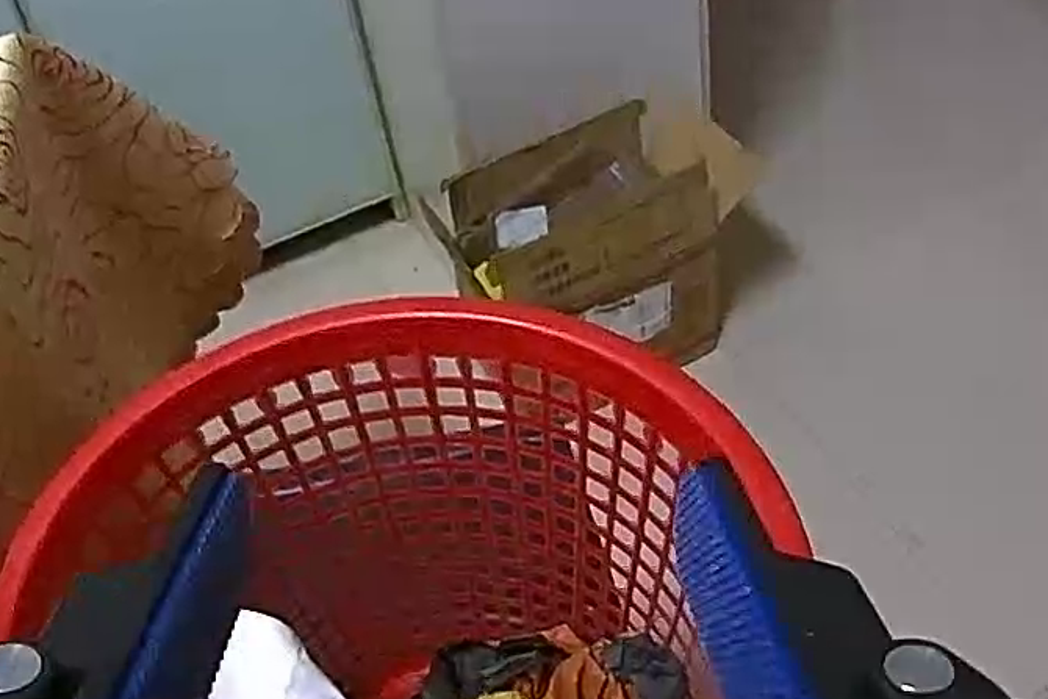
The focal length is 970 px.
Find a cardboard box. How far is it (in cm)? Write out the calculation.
Position in the image: (598, 219)
Endpoints: (472, 168), (715, 246)
Span in pixels = sqrt((715 - 472)^2 + (246 - 168)^2) = 255 px
True span: about 27.6 cm
Distance = focal length * true span / span in pixels = 970 * 27.6 / 255 = 105.0 cm
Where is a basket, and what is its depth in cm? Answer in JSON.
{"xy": [451, 466], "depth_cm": 31.4}
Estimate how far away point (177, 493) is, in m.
0.277
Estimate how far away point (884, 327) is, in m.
1.111
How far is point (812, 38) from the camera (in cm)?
162.3
